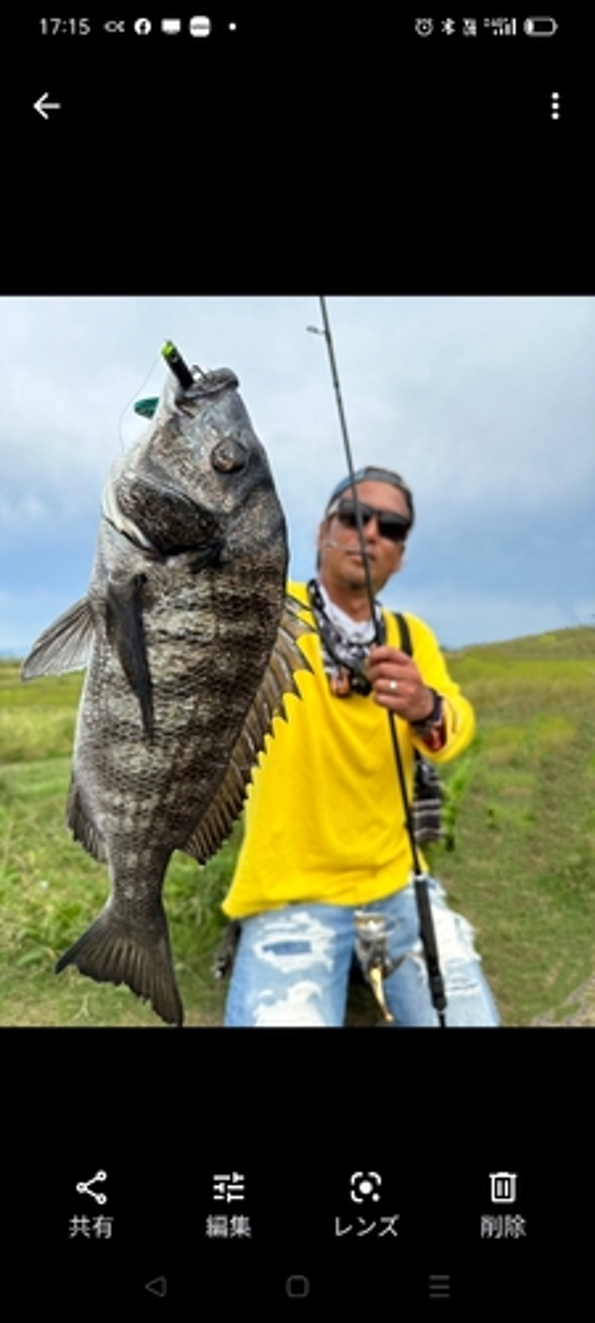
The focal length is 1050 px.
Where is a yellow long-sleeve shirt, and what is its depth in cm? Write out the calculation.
Location: (337, 789)
Opposite edges: (276, 906), (421, 620)
Apparent size = √((421 - 276)² + (906 - 620)²) = 321 px
Actual size ≈ 57.6 cm
Distance = focal length · actual size / apparent size = 1050 · 57.6 / 321 = 188.4 cm
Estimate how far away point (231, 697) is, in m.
1.10
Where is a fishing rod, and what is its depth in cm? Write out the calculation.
Location: (395, 744)
Opposite edges: (321, 295), (442, 1025)
Apparent size = √((442 - 321)² + (1025 - 295)²) = 740 px
Actual size ≈ 124.0 cm
Distance = focal length · actual size / apparent size = 1050 · 124.0 / 740 = 175.9 cm
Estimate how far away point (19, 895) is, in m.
1.35
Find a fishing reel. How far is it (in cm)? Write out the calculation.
Location: (376, 956)
Opposite edges: (368, 911), (390, 1027)
Apparent size = √((390 - 368)² + (1027 - 911)²) = 118 px
Actual size ≈ 21.7 cm
Distance = focal length · actual size / apparent size = 1050 · 21.7 / 118 = 193.1 cm
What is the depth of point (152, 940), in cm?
110.4
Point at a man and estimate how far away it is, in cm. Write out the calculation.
Location: (350, 795)
Opposite edges: (334, 1022), (371, 467)
Apparent size = √((371 - 334)² + (1022 - 467)²) = 556 px
Actual size ≈ 98.4 cm
Distance = focal length · actual size / apparent size = 1050 · 98.4 / 556 = 185.8 cm
